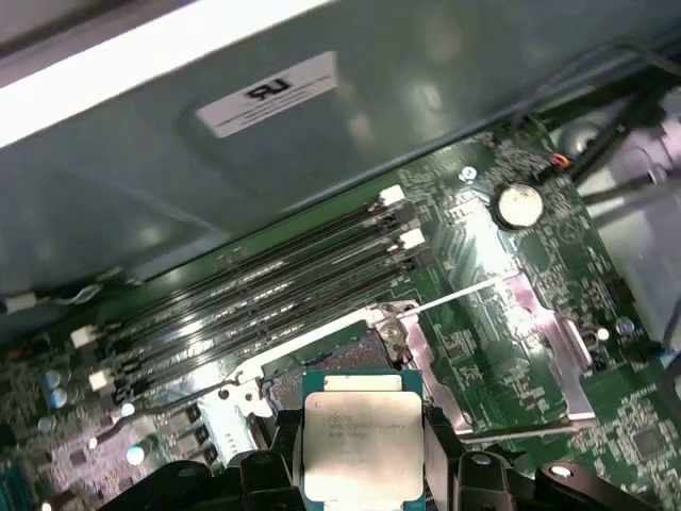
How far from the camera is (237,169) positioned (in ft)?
0.40

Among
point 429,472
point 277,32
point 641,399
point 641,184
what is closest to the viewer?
point 277,32

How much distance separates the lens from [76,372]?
197mm

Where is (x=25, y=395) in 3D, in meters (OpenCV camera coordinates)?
(-0.148, 0.064, 0.197)

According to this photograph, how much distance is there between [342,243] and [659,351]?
14.1 cm

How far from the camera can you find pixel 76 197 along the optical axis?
0.317 feet

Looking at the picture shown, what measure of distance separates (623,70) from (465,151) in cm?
9.6

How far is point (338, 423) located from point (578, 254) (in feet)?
0.44

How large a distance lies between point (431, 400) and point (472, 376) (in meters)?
0.02

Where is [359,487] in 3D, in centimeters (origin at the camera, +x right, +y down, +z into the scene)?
(0.7, 8.0, 14.8)

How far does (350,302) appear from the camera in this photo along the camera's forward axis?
0.641ft

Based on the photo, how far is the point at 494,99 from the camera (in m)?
0.17

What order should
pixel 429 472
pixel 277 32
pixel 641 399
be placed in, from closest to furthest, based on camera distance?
pixel 277 32, pixel 429 472, pixel 641 399

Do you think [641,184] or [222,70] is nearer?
[222,70]

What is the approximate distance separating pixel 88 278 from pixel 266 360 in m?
0.08

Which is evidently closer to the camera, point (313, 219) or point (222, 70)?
point (222, 70)

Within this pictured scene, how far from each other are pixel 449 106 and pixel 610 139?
10.6cm

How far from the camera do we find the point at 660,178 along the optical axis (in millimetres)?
208

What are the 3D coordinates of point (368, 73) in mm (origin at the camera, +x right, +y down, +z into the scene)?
(7, -44, 100)

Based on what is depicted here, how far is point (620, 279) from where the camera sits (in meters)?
0.19

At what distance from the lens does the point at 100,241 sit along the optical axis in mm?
132

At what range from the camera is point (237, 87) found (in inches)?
3.18

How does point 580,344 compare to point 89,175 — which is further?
point 580,344
